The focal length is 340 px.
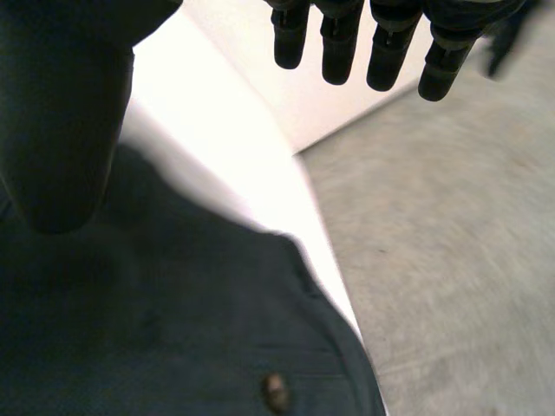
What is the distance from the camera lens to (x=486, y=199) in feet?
2.08

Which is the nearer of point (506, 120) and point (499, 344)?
point (499, 344)

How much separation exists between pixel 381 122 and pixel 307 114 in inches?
7.33

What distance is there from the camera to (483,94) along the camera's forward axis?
28.87 inches

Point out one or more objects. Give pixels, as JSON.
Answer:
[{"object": "small button", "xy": [275, 393]}]

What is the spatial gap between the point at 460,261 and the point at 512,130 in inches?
11.25

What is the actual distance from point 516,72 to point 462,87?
10.1 centimetres

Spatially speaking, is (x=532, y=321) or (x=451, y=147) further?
(x=451, y=147)

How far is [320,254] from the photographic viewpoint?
67.0 centimetres

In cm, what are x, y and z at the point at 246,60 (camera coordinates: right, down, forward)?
(-6.1, -31.6, 74.2)

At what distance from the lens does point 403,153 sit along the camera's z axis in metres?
0.77

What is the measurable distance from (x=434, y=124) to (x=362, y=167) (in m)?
0.18

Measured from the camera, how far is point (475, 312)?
22.34 inches

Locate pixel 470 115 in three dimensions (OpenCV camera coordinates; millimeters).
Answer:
(420, -192, 727)

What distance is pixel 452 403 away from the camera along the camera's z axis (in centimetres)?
53.1

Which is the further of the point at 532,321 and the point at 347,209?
the point at 347,209

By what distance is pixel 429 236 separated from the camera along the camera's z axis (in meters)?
0.66

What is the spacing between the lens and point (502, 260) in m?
0.58
